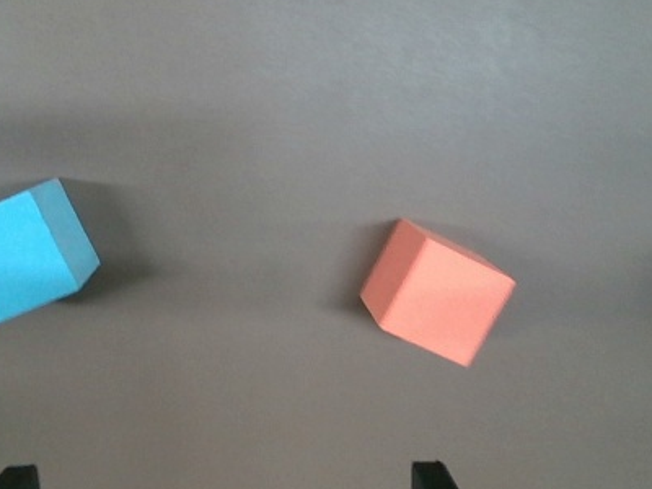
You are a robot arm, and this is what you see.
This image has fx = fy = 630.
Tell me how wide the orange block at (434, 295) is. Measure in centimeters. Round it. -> 8
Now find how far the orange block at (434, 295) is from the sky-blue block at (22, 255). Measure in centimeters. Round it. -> 23
